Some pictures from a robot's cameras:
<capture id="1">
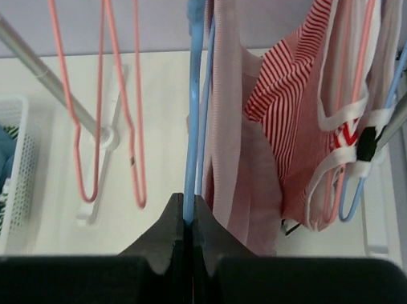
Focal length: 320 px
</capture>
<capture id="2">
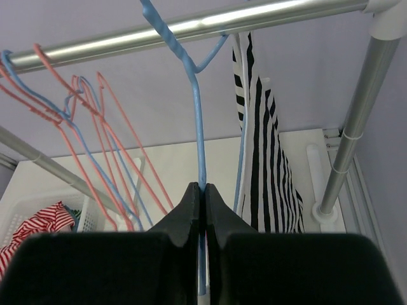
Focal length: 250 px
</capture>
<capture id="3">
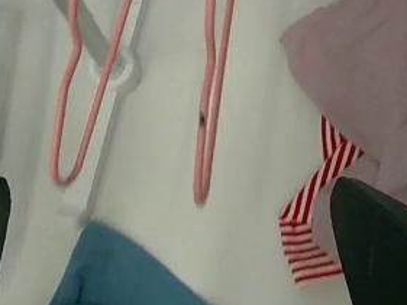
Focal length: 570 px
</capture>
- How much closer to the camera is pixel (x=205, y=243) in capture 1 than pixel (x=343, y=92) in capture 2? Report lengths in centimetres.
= 50.2
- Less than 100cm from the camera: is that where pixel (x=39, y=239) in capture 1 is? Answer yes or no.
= Yes.
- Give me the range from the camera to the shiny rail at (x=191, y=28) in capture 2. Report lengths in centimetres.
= 19.3
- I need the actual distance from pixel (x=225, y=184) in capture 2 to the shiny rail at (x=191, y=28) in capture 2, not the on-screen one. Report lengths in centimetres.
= 53.6
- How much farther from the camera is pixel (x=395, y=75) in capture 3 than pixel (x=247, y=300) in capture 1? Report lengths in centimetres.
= 53.1
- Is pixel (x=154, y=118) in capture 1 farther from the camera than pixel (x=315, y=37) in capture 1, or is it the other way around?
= pixel (x=154, y=118) in capture 1
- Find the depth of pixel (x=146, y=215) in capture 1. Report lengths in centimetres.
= 60.2
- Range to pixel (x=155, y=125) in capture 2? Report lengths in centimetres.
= 73.1
